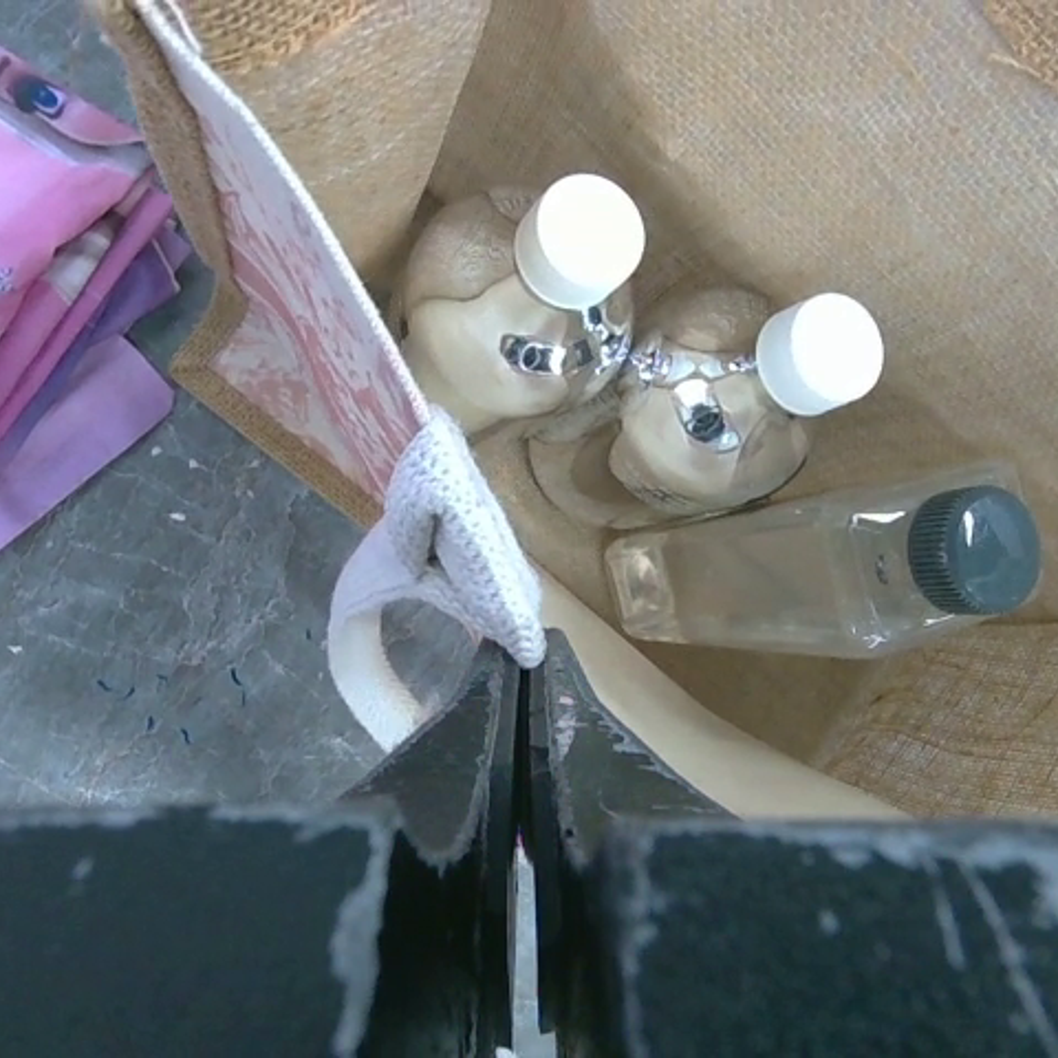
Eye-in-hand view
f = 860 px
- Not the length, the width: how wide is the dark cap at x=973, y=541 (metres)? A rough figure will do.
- Something like 0.04 metres.
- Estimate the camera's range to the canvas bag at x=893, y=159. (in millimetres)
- Maybe 223 millimetres.
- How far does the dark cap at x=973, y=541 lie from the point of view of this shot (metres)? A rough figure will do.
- It's roughly 0.23 metres from the lens.
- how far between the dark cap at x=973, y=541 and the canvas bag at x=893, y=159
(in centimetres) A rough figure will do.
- Straight line: 10 centimetres.
